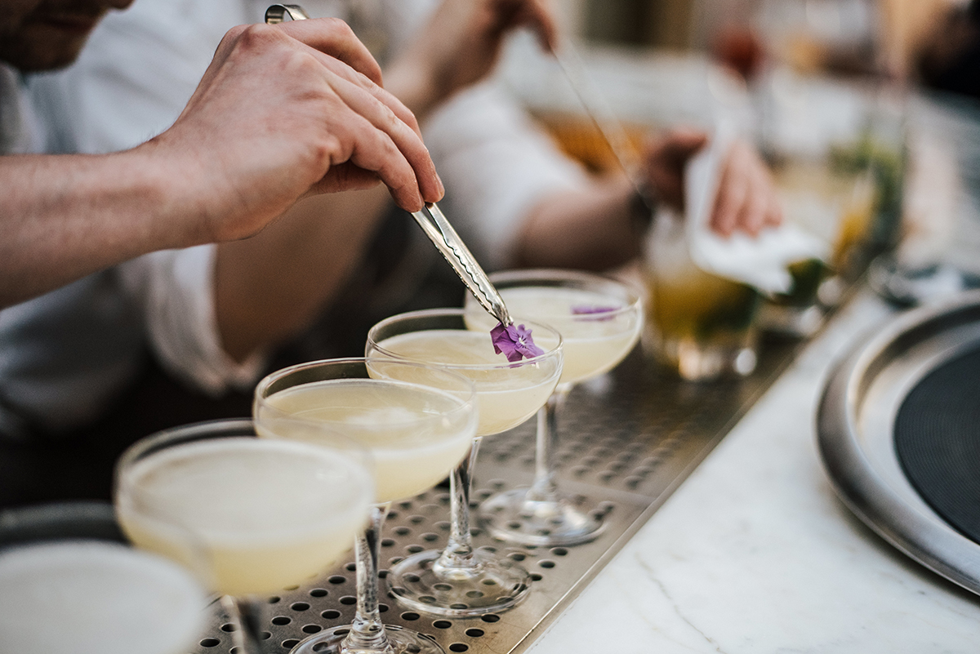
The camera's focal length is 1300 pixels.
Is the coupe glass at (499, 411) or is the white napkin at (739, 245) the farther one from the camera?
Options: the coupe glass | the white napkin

the white napkin

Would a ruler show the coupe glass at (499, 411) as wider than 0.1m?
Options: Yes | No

No

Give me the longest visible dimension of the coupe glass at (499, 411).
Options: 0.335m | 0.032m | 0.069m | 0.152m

0.152m

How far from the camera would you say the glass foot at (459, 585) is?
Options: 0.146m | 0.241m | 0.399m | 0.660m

0.660m

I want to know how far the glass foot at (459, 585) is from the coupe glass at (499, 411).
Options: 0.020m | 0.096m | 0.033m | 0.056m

0.096m

